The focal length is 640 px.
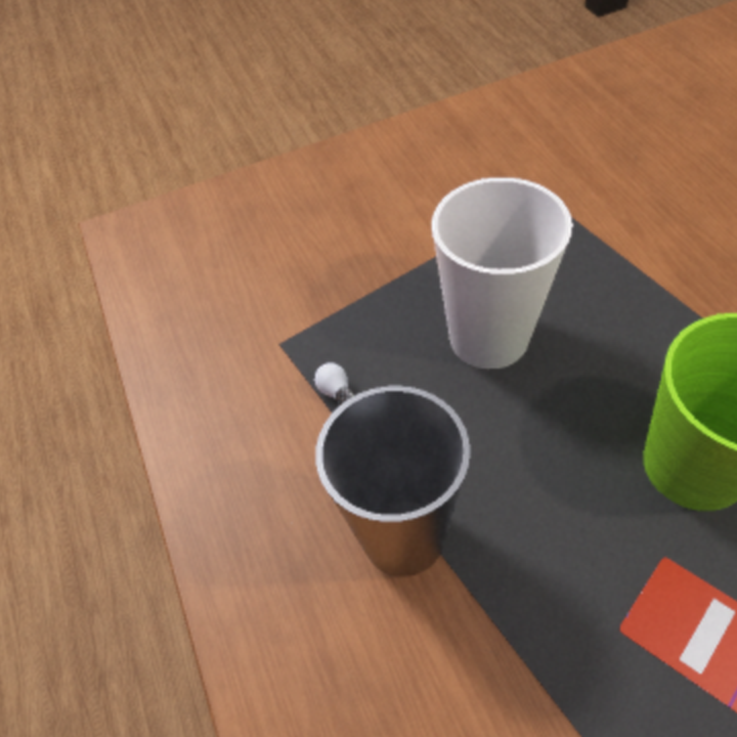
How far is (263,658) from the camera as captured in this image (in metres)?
0.354

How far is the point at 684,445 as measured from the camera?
0.331m

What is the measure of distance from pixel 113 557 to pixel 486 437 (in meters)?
1.062

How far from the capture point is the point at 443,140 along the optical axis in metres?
0.615

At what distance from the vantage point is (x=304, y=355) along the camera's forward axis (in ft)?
1.573

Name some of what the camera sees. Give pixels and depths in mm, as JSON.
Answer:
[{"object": "bulb", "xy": [332, 383], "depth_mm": 439}, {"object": "cup", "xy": [396, 473], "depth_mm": 375}, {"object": "card", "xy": [717, 643], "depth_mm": 334}]

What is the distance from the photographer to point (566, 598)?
35.7cm

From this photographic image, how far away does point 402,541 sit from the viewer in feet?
1.007

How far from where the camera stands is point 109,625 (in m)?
1.170

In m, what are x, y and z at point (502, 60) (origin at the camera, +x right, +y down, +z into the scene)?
(0.428, -0.968, 2.136)

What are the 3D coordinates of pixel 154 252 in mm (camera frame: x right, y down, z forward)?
(-181, -96, 562)

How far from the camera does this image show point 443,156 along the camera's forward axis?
0.602 meters

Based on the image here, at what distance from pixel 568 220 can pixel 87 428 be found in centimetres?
131.0
